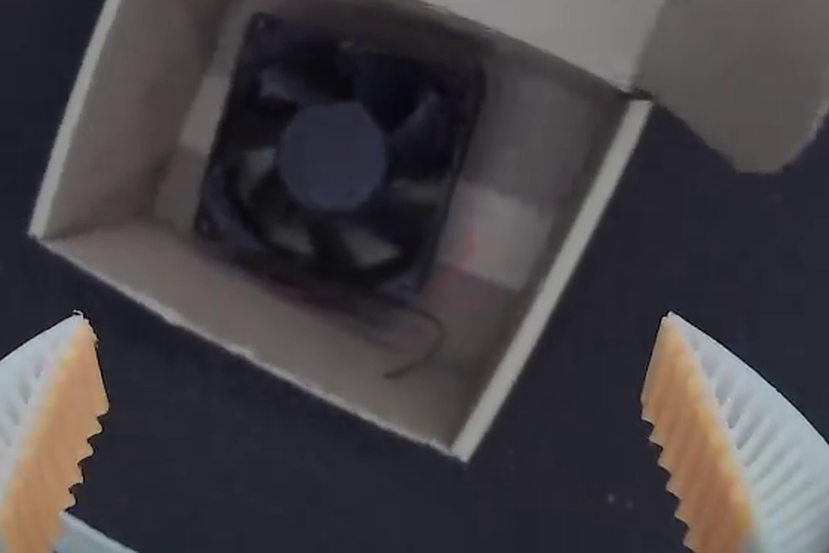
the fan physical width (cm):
9.3
